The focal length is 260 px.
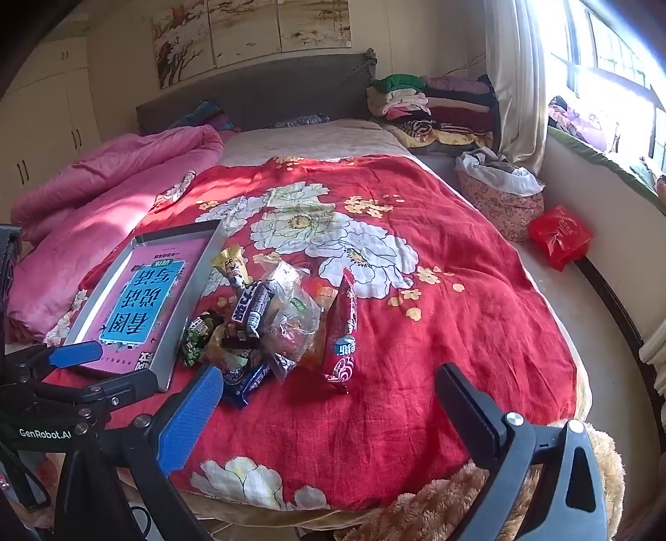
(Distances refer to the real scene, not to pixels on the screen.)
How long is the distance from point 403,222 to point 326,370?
0.280m

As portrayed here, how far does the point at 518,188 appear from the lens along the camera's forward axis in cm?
94.3

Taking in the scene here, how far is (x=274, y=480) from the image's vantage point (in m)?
0.165

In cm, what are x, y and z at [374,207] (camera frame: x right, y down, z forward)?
(7.9, -15.1, 44.1)

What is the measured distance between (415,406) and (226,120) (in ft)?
7.326

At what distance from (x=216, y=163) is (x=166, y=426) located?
3.636 feet

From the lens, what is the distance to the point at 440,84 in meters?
1.199

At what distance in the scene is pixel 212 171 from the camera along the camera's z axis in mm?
675

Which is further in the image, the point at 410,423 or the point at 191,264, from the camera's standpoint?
the point at 191,264

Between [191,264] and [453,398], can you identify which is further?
[191,264]

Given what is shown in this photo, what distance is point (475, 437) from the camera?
0.219 ft

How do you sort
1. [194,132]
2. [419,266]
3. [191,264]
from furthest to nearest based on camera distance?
[194,132], [191,264], [419,266]

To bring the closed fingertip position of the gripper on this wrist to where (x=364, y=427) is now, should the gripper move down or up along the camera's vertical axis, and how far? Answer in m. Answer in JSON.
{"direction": "down", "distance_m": 0.071}

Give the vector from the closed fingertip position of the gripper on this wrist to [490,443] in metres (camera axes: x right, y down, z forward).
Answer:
(0.049, 0.011, -0.071)

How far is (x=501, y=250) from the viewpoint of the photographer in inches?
12.46

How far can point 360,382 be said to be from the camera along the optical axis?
21.1cm

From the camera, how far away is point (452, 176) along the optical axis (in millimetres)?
1356

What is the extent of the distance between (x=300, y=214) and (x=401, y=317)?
0.900 ft

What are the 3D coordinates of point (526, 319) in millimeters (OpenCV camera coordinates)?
(235, 34, 238)

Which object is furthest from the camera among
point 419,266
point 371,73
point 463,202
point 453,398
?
point 371,73

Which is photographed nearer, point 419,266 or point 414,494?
point 414,494

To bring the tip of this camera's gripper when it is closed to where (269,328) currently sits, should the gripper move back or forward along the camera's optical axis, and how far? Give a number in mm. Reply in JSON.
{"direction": "forward", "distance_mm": 82}

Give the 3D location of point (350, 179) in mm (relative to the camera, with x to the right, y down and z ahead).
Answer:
(49, -268, 571)

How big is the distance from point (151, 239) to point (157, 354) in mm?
322

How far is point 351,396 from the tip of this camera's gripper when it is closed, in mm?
95

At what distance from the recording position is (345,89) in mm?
1544

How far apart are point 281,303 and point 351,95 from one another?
81.34 inches
